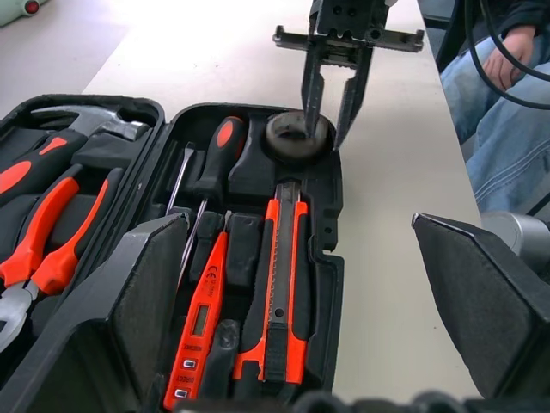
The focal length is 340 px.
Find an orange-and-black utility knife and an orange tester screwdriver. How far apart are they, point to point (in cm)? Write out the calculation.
Orange-and-black utility knife: at (276, 329), depth ≈ 19.0 cm
Orange tester screwdriver: at (203, 316), depth ≈ 19.3 cm
Difference in the image plane ≈ 4.2 cm
Depth difference = 19.3 - 19.0 = 0.3 cm
Total distance = √(difference in the image plane² + depth difference²) = √(4.2² + 0.3²) = 4.2 cm
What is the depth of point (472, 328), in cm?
7.4
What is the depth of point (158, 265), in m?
0.078
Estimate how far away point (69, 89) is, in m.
0.368
